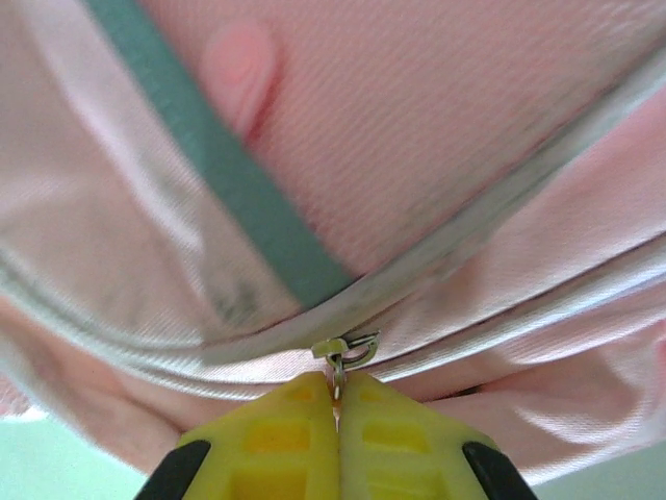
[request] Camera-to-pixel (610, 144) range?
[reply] 0.080 metres
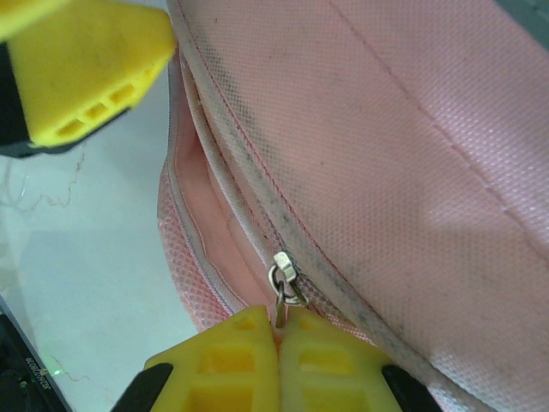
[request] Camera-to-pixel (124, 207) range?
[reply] 0.289 metres
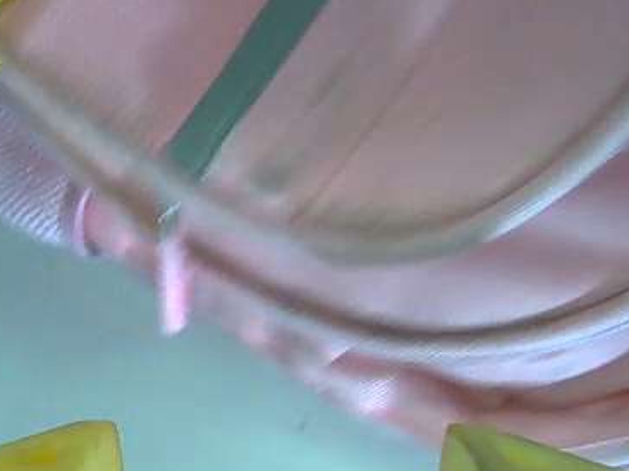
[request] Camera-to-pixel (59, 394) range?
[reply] 0.285 metres
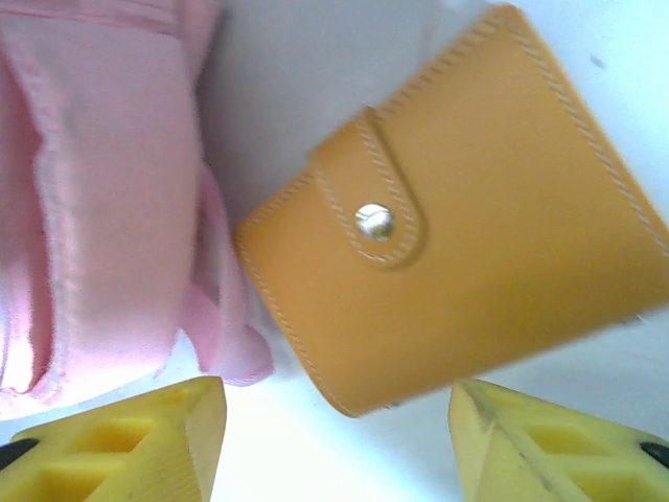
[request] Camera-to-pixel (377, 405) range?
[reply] 0.133 metres
